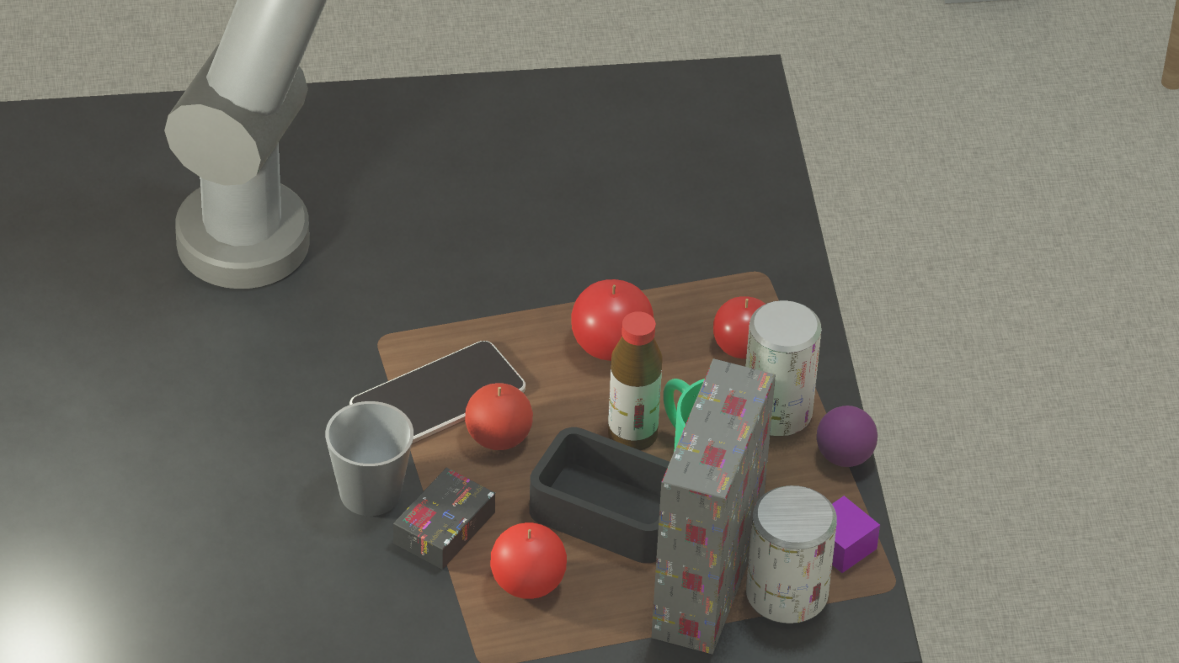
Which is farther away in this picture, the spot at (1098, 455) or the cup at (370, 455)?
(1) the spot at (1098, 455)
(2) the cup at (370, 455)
1
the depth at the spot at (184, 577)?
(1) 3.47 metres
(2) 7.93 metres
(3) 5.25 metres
1
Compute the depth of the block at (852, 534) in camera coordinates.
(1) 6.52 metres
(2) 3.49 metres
2
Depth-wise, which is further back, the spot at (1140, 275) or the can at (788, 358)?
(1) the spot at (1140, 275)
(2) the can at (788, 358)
1
